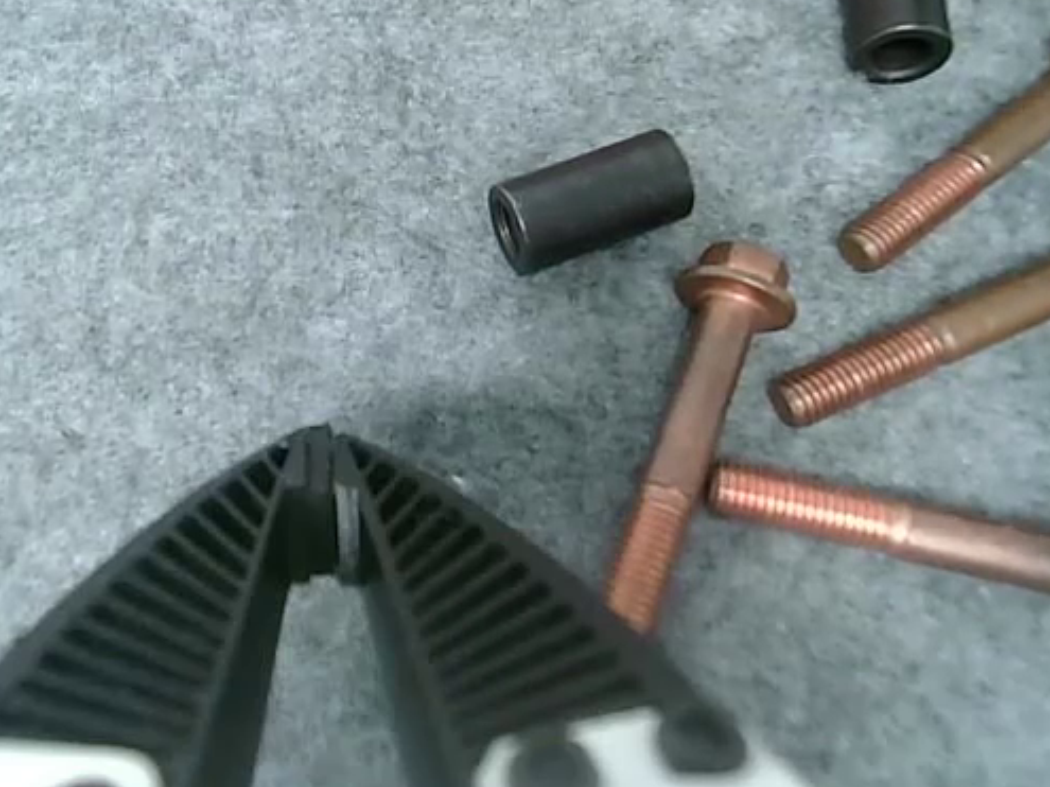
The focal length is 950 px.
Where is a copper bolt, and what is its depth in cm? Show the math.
Pixel: (737, 291)
Edge pixels: (613, 570), (758, 247)
Span in pixels = sqrt((758 - 613)^2 + (570 - 247)^2) = 354 px
Actual span ≈ 6.0 cm
Distance = focal length * actual span / span in pixels = 950 * 6.0 / 354 = 16.1 cm
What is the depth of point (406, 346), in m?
0.179
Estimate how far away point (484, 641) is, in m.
0.088
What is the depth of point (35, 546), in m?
0.167
